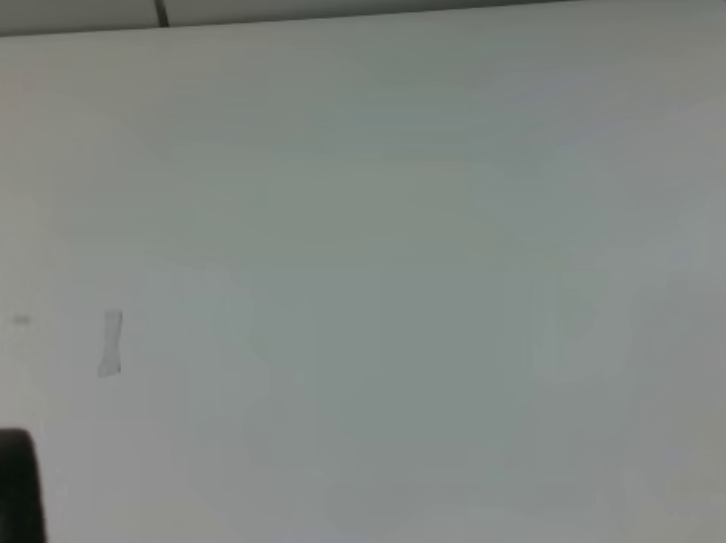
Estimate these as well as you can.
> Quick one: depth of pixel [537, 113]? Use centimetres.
Somewhere near 59.9 cm.
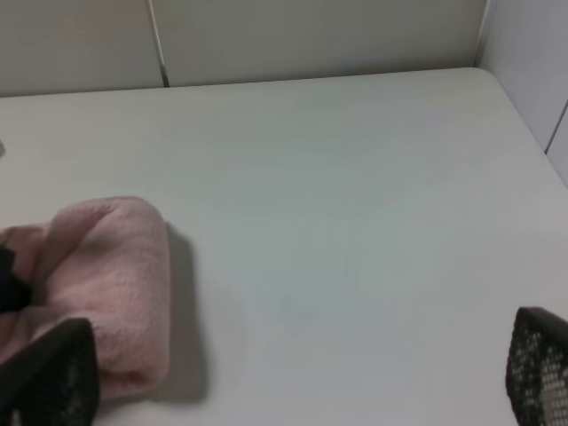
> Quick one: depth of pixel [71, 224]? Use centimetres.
Somewhere near 43.9 cm.
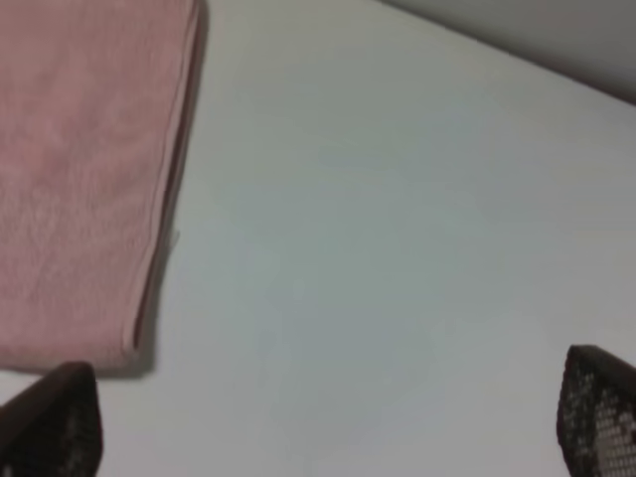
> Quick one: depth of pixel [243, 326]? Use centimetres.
Somewhere near 39.6 cm.
